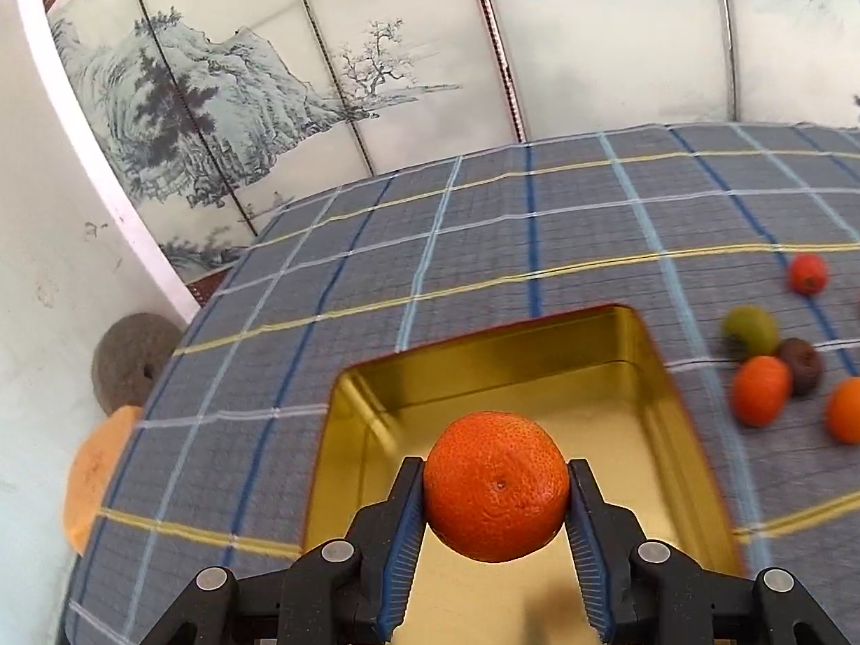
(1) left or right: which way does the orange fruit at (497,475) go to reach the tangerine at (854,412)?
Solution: right
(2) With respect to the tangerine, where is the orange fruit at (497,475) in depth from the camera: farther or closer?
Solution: closer
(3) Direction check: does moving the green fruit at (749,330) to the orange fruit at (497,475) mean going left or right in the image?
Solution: left
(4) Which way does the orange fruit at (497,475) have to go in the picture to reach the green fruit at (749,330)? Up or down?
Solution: up
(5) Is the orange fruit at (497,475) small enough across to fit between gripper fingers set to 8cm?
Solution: Yep
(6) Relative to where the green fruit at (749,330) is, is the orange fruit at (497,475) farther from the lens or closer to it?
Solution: closer
